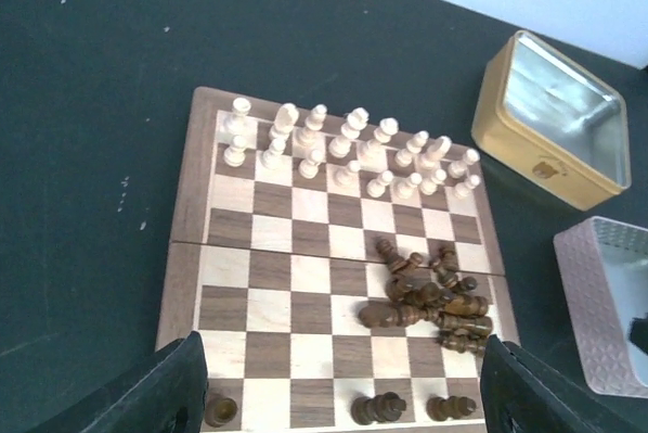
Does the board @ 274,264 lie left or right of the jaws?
left

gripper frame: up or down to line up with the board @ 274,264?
down

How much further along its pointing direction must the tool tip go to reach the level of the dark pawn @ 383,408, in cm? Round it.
about 10 cm

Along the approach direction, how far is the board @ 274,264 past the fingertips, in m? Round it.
about 0.19 m

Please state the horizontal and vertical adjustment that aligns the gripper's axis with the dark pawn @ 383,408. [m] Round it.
right by 0.02 m; down by 0.14 m

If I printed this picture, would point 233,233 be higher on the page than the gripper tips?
yes

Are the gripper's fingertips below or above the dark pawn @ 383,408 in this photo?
above

